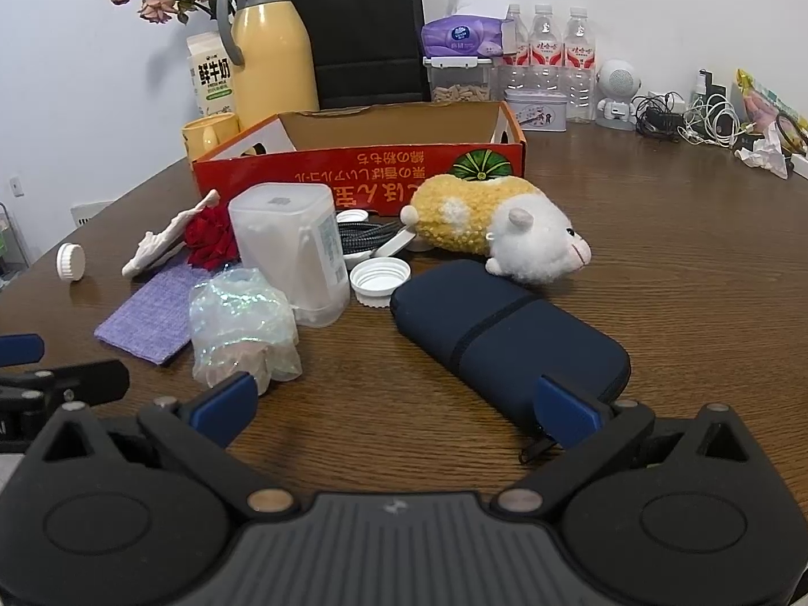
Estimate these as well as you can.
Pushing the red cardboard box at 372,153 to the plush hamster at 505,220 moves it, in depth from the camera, closer
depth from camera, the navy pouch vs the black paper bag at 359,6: closer
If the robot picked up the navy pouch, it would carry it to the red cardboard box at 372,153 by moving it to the left in the frame.
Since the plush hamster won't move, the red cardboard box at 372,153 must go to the right in the image to meet it.
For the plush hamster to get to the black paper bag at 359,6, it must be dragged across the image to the left.
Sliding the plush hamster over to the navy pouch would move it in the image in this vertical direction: down.
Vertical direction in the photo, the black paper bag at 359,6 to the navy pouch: down.
